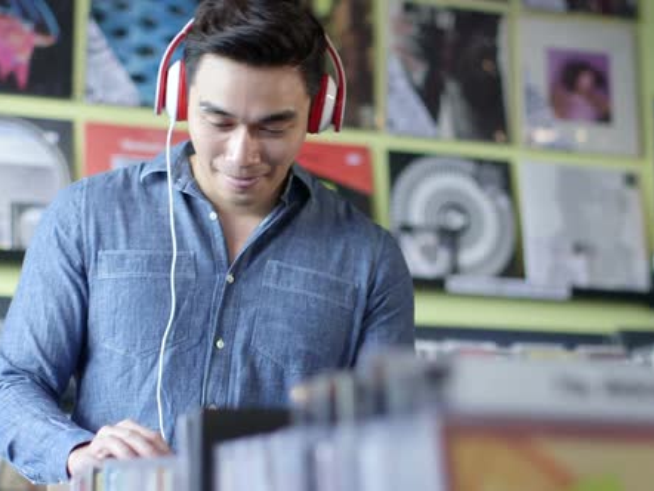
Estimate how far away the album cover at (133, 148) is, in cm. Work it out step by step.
Endpoints: (84, 137), (187, 137)
Real span ~ 24.9 cm
Span in the image = 187 - 84 = 103 px
Focal length ~ 1310 px
Depth = focal length * real span / span in the image = 1310 * 24.9 / 103 = 316.7 cm
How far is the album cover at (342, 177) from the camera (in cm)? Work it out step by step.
Endpoints: (298, 158), (374, 215)
Real span ~ 24.4 cm
Span in the image = sqrt((374 - 298)**2 + (215 - 158)**2) = 95 px
Depth = focal length * real span / span in the image = 1310 * 24.4 / 95 = 336.5 cm
